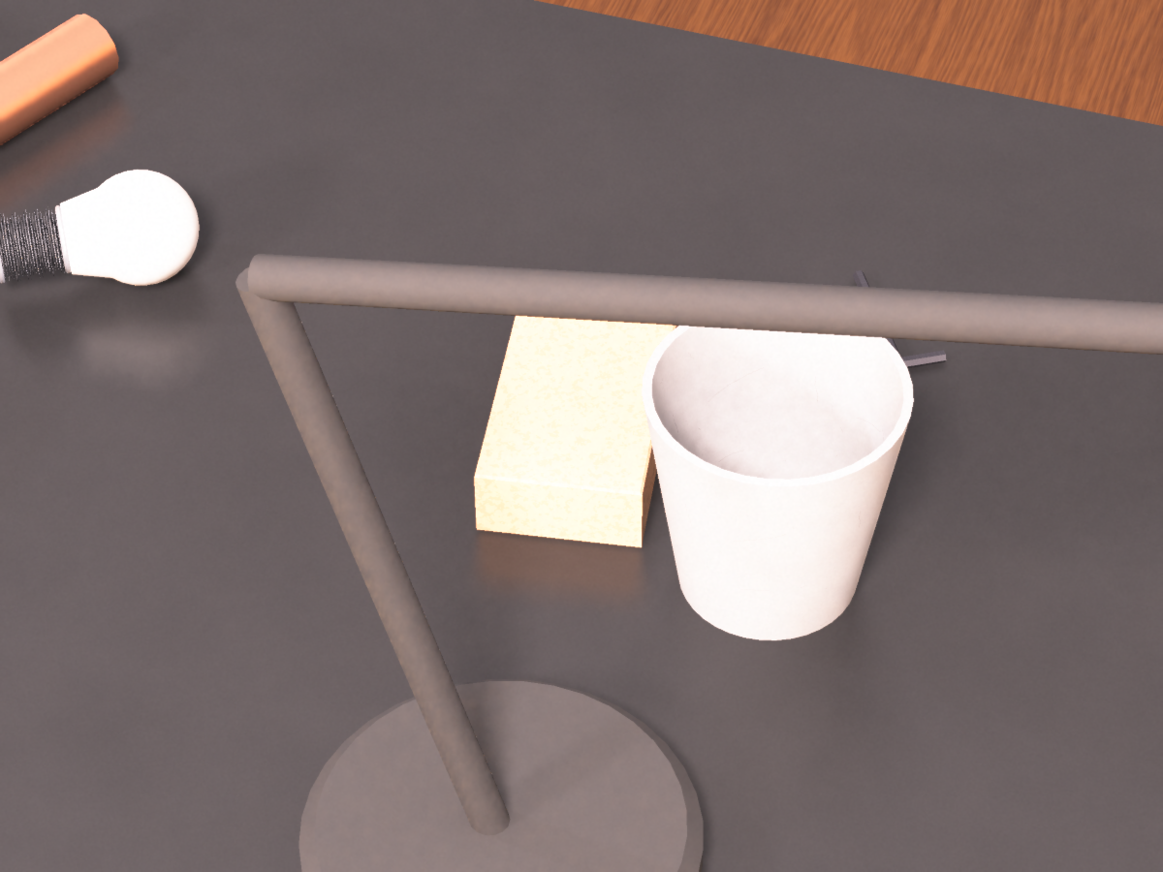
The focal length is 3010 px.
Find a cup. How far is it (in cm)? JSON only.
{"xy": [776, 430], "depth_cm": 100.0}
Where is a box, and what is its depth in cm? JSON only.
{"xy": [570, 433], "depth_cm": 101.3}
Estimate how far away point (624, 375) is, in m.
1.033
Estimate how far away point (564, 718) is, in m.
0.935
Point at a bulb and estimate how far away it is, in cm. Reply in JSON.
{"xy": [109, 233], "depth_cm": 108.0}
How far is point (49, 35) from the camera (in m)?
1.174
